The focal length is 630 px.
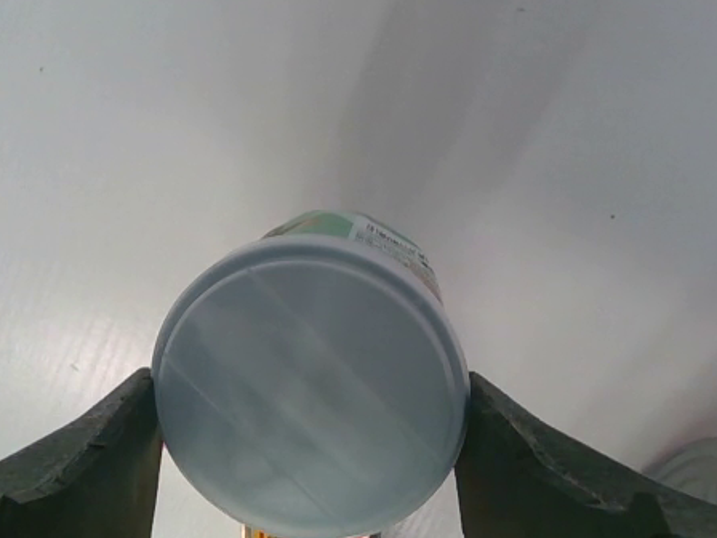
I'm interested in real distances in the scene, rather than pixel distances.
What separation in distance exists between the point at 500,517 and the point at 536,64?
20.3 cm

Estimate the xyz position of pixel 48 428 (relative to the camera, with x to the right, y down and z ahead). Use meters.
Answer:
(-0.137, 0.070, 0.263)

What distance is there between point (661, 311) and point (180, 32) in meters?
0.214

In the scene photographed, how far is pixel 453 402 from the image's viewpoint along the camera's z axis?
0.400ft

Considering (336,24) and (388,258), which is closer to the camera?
(388,258)

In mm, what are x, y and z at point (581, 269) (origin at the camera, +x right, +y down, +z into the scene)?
(86, 1, 247)

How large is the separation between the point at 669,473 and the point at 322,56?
206 mm

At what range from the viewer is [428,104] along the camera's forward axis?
0.241 metres

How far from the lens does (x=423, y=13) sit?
0.778 feet

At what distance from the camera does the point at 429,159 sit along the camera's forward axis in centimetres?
24.4

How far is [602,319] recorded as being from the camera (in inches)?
9.82

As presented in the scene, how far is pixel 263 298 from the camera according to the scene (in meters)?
0.119

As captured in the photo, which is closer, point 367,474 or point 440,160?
point 367,474

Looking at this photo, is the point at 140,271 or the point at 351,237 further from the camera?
the point at 140,271

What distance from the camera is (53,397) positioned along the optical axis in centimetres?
26.2

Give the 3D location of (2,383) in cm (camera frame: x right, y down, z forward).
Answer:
(-15.7, 5.0, 26.2)

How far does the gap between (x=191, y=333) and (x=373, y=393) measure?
3.8 centimetres

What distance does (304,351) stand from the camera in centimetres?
12.1

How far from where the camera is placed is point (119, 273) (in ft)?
0.832

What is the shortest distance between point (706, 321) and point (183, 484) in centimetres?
21.9

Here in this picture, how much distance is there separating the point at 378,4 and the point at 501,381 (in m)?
0.153
